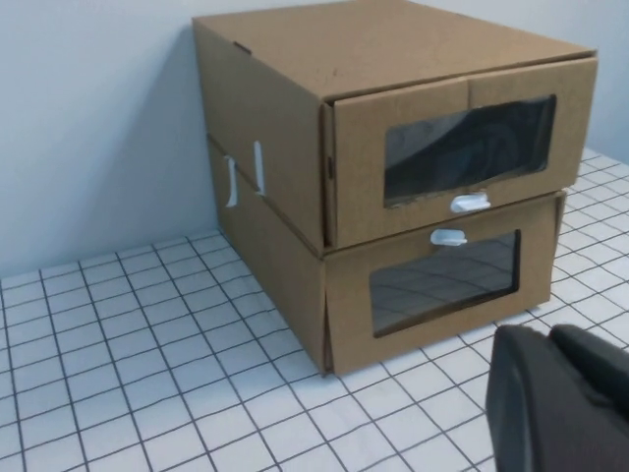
1. Tell me the distance from the camera to the pale wall at (88, 117). Answer in a sentence.
The image puts the pale wall at (88, 117) at a depth of 71.8 cm.
2. How far do you reckon the shoe box at (463, 109) is from the pale wall at (88, 117)? Answer in a sentence.
Measured point to point, the shoe box at (463, 109) and the pale wall at (88, 117) are 45.0 cm apart.
3. I'm wondering how far the spot at pixel (444, 159) is from the spot at pixel (275, 195). Answer in a sentence.
distance from the spot at pixel (275, 195) to the spot at pixel (444, 159) is roughly 17.1 cm
